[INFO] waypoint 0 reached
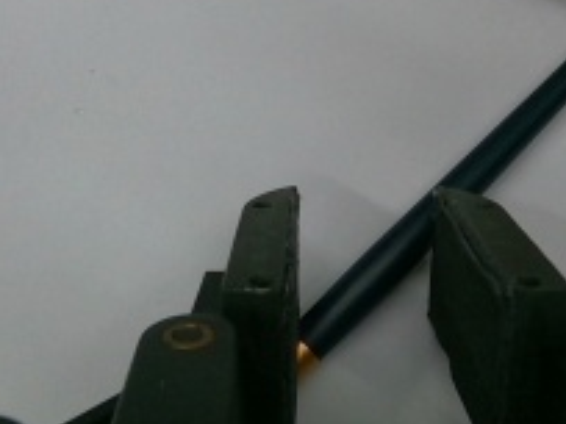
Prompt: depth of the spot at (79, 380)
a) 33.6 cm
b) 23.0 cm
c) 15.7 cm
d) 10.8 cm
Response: d

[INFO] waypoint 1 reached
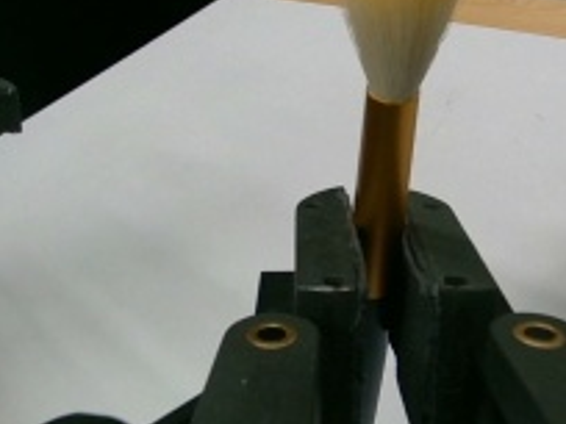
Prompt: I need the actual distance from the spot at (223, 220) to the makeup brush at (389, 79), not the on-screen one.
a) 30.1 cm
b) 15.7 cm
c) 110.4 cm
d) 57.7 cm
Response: a

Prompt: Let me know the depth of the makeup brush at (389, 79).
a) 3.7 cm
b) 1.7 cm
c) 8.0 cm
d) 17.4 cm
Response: c

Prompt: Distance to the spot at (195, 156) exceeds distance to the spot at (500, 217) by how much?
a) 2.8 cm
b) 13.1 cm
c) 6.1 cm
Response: b

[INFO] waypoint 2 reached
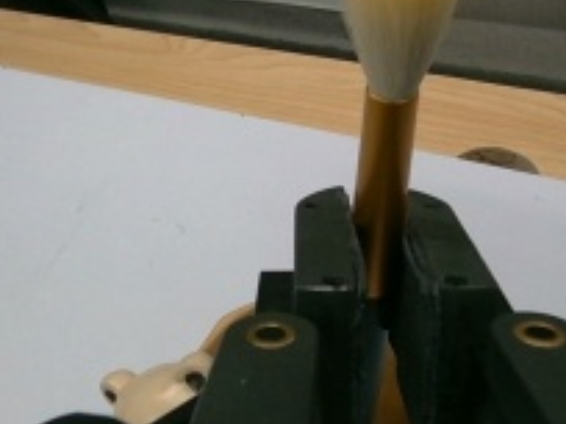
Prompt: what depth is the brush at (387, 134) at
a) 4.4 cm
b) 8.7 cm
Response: b

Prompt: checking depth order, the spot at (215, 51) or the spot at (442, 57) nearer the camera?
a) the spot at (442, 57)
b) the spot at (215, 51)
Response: b

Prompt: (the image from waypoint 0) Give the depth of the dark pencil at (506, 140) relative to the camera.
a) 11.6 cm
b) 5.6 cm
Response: a

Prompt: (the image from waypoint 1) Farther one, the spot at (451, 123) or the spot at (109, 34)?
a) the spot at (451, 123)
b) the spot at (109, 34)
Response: b

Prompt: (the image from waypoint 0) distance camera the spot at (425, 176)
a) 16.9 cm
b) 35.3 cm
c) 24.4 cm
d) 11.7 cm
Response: d

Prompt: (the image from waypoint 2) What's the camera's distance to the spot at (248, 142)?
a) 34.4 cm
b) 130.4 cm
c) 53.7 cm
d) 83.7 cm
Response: a

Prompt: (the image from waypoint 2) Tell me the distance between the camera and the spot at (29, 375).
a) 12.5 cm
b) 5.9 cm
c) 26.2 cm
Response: c

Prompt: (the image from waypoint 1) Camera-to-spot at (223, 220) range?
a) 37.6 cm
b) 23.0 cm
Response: a

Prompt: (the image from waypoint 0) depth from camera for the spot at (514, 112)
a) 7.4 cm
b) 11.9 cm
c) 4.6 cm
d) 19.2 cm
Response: b

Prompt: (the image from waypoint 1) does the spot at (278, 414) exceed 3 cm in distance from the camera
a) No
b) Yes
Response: b

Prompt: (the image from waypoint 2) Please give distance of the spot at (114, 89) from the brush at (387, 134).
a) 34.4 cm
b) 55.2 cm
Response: a

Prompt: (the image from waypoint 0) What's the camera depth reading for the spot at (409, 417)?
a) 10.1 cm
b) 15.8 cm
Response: a

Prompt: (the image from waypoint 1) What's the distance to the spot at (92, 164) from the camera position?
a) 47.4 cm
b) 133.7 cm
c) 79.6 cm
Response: a

